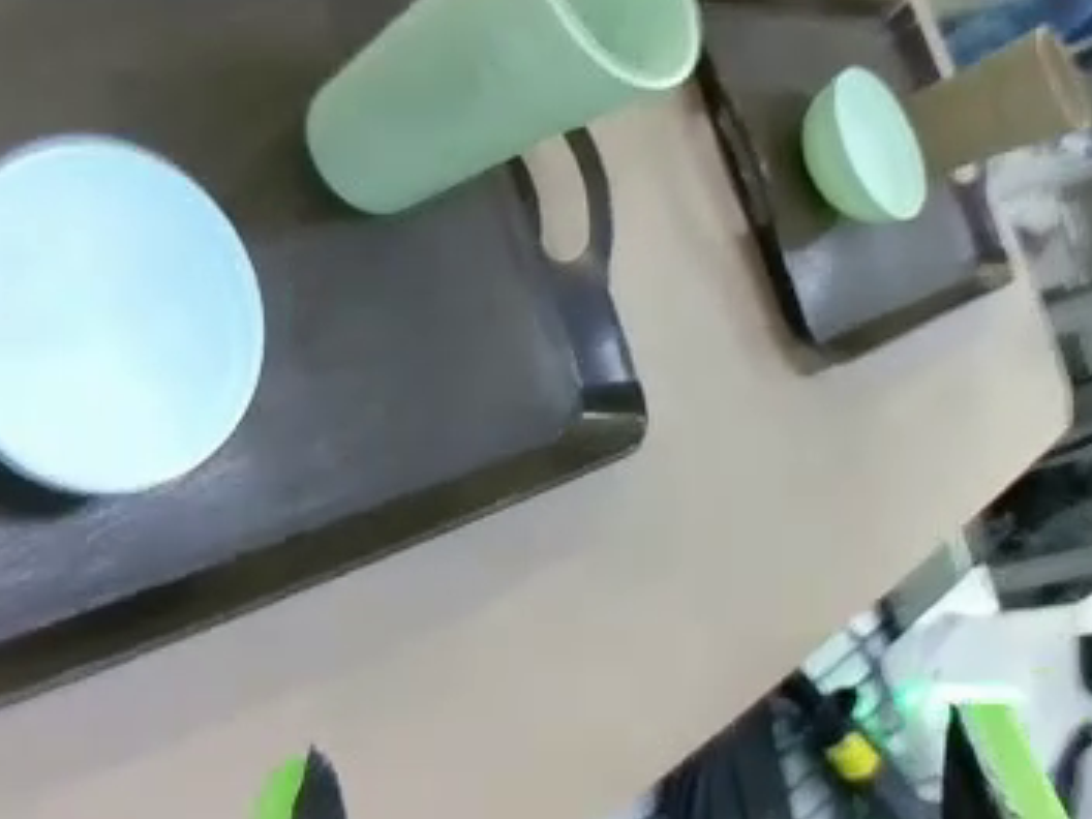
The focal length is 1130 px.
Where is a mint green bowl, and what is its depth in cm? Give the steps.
Pixel: (863, 153)
Opposite edges: (828, 84), (895, 218)
Apparent span = √((895 − 828)² + (218 − 84)²) = 150 px
Physical span ≈ 10.9 cm
Depth = focal length × physical span ÷ apparent span = 1130 × 10.9 ÷ 150 = 82.1 cm
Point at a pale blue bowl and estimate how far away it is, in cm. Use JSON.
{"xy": [97, 317], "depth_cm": 35.9}
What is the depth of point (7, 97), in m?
0.401
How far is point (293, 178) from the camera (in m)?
0.510
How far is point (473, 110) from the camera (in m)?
0.433
